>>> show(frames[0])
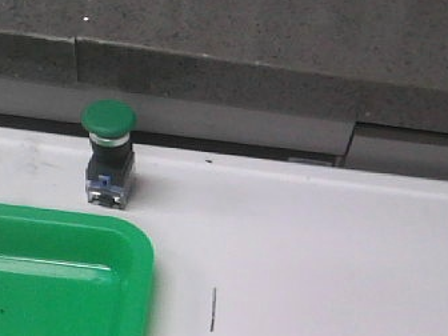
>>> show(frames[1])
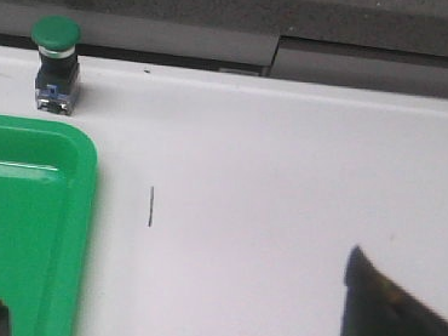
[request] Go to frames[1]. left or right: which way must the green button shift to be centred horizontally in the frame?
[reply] Right.
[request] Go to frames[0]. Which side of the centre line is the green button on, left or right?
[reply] Left.
